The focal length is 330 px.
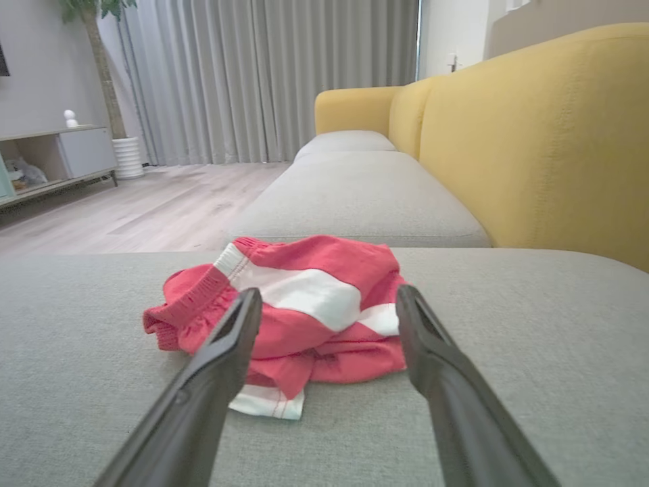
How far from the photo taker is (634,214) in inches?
21.55

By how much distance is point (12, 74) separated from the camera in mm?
2303

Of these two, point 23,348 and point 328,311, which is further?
point 23,348

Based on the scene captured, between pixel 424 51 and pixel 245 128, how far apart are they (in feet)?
6.170

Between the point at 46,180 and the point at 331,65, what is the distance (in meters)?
2.632

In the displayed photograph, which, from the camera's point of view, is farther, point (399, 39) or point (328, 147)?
point (399, 39)

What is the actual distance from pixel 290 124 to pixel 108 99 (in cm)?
166.0

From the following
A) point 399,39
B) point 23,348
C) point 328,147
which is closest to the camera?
point 23,348

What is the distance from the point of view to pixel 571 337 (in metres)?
0.277

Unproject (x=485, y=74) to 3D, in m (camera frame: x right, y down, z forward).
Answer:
(0.408, -0.428, 0.870)

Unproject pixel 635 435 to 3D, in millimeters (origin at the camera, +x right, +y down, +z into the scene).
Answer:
(196, 120, 191)

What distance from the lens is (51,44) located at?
2626 millimetres

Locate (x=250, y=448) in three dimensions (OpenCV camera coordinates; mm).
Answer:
(-46, 127, 195)

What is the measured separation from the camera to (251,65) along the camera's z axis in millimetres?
3450

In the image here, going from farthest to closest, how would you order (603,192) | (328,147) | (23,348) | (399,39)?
(399,39) > (328,147) > (603,192) > (23,348)

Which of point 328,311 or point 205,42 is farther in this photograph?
point 205,42

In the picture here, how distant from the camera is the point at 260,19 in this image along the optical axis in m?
3.310

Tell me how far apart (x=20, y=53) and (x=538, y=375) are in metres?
3.463

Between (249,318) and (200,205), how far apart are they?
2.253 m

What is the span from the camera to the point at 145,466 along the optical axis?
0.058m

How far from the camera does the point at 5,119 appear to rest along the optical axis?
2245mm

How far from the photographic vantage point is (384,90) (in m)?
2.709

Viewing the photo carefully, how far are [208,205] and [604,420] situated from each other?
2.221 metres
